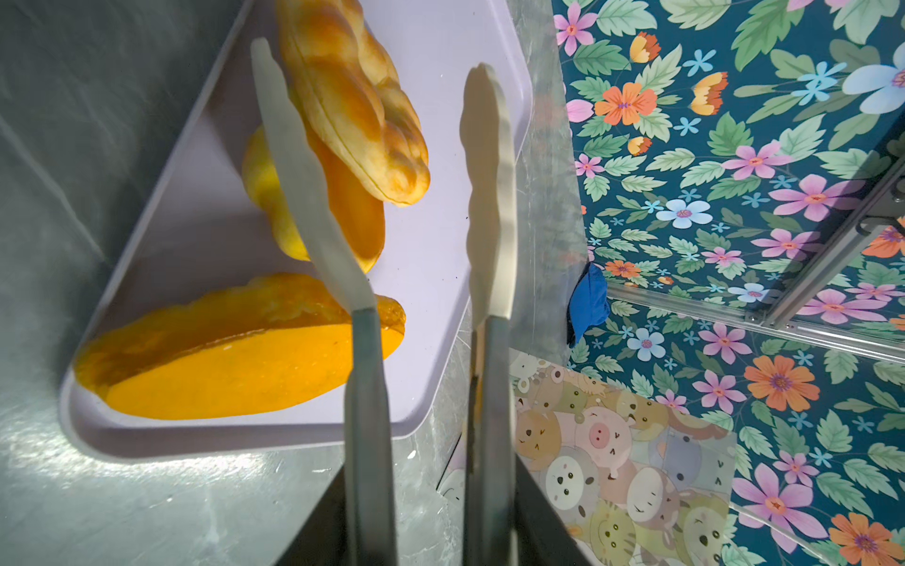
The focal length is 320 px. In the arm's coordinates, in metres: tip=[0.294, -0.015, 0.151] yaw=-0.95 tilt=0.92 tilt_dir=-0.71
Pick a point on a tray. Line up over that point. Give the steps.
Tray: at (199, 246)
Where the gripper would land: (279, 371)
Gap right in the image ≈ -0.009 m
Gap up in the image ≈ 0.051 m
Image right, in the arm's axes = (cos(yaw), sin(yaw)) = (cos(-0.95), sin(-0.95)) = (0.582, -0.813)
Image up, in the arm's axes = (-sin(yaw), cos(yaw)) = (0.813, 0.582)
Move = gap right * image right + gap up * image up = -0.009 * (0.582, -0.813) + 0.051 * (0.813, 0.582) = (0.036, 0.037) m
Goal = tip + move = (0.294, -0.015) + (0.036, 0.037) = (0.330, 0.022) m
Distance to move = sqrt(0.036^2 + 0.037^2) = 0.052 m
Lined up to begin with (within 0.02 m)? 0.052 >= 0.02, so no
